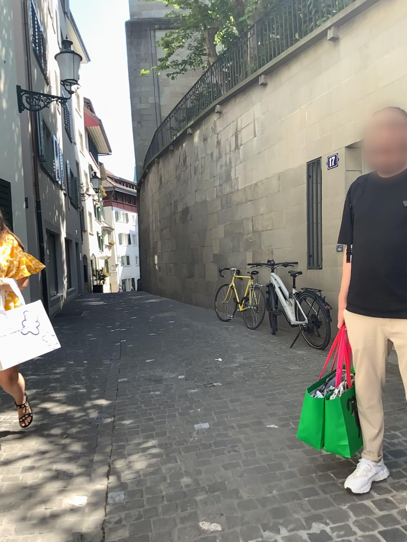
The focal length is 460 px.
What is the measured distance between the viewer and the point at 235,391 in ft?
13.4

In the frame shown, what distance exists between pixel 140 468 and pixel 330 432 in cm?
118

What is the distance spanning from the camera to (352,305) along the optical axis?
7.32 feet

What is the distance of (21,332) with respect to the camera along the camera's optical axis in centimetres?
297

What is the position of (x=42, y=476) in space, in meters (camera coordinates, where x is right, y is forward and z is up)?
(-0.96, 2.69, -1.22)

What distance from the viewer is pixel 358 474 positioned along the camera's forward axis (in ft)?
7.36

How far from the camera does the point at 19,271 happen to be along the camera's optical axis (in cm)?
312

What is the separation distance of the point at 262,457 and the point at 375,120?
1.99 m

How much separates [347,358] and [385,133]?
114 centimetres

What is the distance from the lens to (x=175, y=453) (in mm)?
2928

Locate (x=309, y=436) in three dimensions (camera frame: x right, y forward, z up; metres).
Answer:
(0.55, 2.38, -0.87)

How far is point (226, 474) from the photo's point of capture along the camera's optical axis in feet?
8.50

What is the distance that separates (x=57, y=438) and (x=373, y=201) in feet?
8.74

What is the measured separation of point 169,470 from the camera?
106 inches

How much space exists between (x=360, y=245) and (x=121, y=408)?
8.53ft

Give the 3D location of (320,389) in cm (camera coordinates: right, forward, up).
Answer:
(61, 241, -64)

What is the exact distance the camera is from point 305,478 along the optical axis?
2473 mm
